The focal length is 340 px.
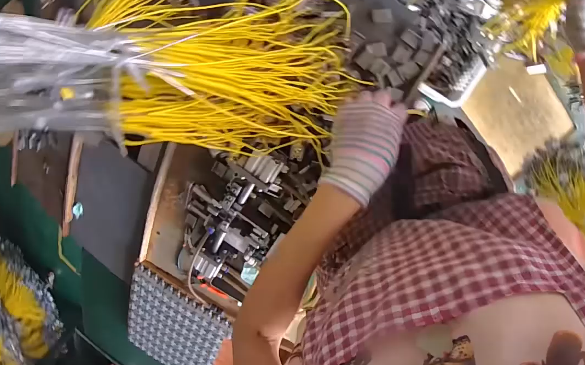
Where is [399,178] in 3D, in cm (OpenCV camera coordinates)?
(13.6, -0.5, 41.6)

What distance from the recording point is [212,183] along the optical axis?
735mm

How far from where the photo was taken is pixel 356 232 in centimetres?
43.4

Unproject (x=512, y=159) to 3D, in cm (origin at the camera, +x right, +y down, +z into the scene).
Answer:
(97.3, -11.1, 127.5)

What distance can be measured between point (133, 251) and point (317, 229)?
30.67 inches

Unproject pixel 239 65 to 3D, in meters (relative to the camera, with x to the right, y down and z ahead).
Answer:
(-0.073, -0.145, 0.407)

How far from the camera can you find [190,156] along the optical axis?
77.7 centimetres

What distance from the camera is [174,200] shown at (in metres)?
0.790

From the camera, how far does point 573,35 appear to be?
0.231 meters

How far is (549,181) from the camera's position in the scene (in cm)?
91.3

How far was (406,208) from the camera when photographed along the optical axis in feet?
1.319

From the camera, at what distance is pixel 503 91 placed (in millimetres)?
1155

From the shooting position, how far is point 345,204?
369mm
